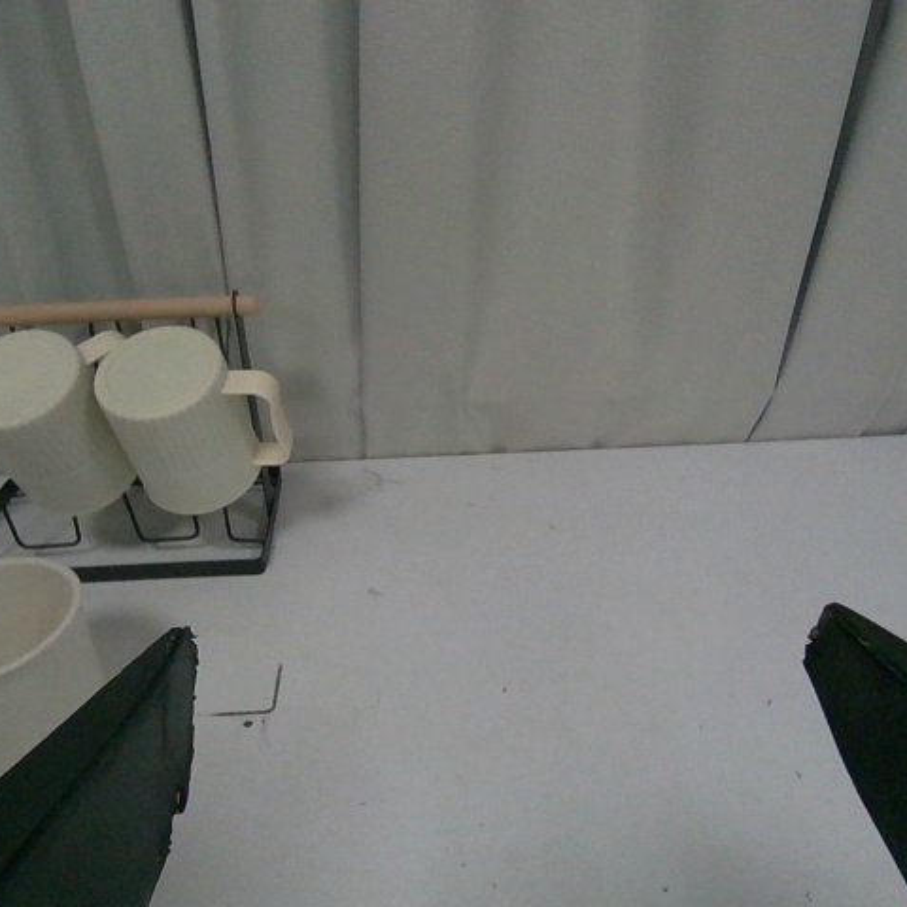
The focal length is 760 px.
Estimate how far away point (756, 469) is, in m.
0.62
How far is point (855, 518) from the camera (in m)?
0.56
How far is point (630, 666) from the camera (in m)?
0.44
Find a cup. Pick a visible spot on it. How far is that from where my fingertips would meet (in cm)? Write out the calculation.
Where the fingertips would meet: pixel (469, 631), depth ≈ 10.0 cm
Cup: pixel (172, 401), depth ≈ 42.2 cm
Ahead = object depth - fingertip depth = 42.2 - 10.0 = 32.2 cm
Right of the fingertips ≈ -14.1 cm
Down from the fingertips ≈ -5.7 cm
Straight-line distance = sqrt(ahead^2 + right^2 + down^2) = sqrt(32.2^2 + (-14.1)^2 + (-5.7)^2) = 35.6 cm
